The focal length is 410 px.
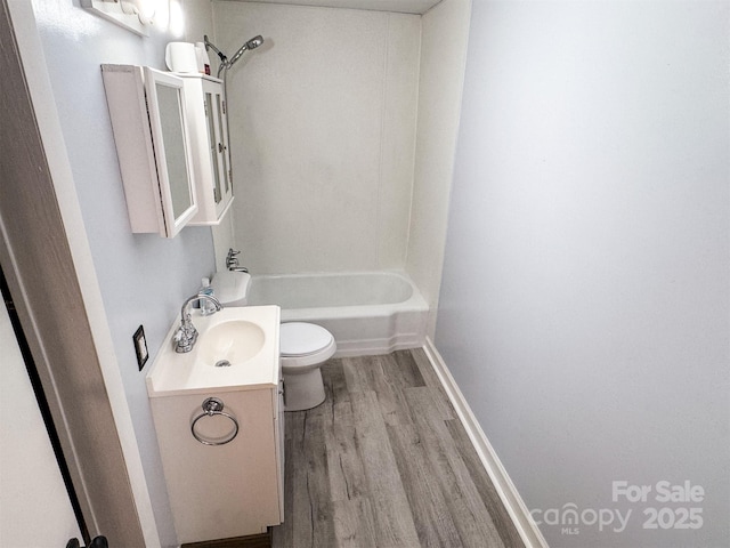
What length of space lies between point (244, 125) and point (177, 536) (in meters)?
2.37

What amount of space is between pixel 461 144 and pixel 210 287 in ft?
4.98

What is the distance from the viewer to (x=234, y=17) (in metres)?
2.57

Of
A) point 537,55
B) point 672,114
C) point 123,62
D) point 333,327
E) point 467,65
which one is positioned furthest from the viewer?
point 333,327

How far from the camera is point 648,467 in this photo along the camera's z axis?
1104 millimetres

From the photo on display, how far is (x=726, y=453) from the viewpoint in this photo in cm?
90

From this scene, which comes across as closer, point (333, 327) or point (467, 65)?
point (467, 65)

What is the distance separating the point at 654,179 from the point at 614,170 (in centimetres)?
14

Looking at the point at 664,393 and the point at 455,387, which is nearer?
the point at 664,393

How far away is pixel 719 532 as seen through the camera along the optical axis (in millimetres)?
931

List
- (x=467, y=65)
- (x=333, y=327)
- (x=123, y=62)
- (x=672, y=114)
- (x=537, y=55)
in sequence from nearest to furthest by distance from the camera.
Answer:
(x=672, y=114) → (x=123, y=62) → (x=537, y=55) → (x=467, y=65) → (x=333, y=327)

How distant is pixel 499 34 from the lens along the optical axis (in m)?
1.76

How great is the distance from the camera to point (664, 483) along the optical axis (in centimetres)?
106

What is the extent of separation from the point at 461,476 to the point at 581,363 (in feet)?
3.03

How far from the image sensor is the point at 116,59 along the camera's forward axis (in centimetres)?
113

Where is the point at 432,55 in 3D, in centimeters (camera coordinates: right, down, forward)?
(43, -138, 260)

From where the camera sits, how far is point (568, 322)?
1380 millimetres

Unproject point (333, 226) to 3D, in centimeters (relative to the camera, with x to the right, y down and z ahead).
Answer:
(-24, -37, 320)

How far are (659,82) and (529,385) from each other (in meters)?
1.09

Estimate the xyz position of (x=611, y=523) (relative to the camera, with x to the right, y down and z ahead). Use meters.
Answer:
(0.74, 0.74, 1.23)

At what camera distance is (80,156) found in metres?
0.90

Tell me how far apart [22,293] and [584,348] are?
1.49 metres

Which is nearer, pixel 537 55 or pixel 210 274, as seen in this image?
pixel 537 55
